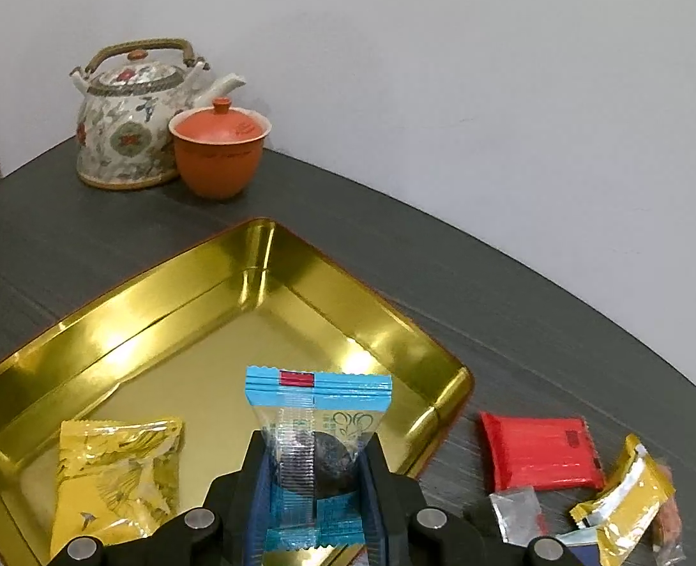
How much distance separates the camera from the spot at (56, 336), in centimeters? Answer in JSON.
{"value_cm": 16.8}
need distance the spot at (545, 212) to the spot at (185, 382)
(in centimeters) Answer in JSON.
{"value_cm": 37.4}
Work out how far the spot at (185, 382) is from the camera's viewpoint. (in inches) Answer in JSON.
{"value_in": 8.5}
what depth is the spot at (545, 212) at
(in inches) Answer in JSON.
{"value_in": 14.9}
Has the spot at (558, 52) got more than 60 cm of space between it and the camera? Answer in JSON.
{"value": false}
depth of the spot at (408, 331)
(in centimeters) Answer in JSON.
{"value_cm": 23.4}
